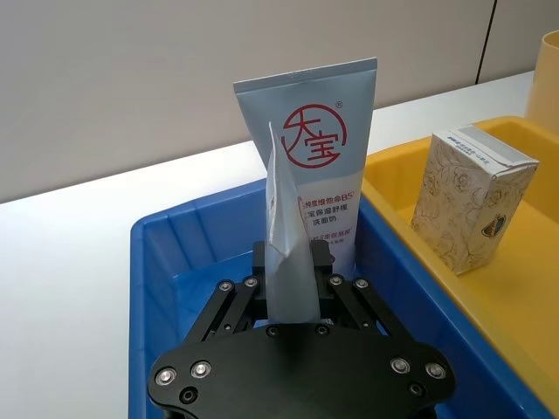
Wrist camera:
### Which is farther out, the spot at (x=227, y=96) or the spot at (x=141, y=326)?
the spot at (x=227, y=96)

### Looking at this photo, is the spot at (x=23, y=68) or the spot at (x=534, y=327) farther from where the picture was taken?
the spot at (x=23, y=68)

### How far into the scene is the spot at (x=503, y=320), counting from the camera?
24.0 cm

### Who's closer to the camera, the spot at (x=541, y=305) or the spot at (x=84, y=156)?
the spot at (x=541, y=305)

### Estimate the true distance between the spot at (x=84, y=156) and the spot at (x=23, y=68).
11.1 cm

